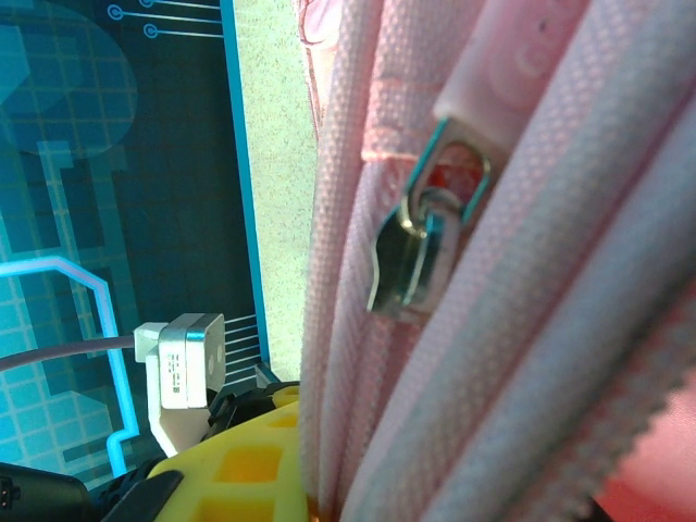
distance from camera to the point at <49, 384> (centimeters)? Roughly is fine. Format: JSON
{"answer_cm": 58}
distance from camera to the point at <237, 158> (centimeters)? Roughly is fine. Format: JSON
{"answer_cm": 66}
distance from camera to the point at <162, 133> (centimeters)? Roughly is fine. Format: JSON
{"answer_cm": 60}
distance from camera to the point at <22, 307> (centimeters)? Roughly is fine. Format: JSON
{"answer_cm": 55}
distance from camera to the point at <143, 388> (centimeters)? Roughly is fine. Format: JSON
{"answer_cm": 65}
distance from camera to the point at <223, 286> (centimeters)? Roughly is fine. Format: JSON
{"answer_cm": 68}
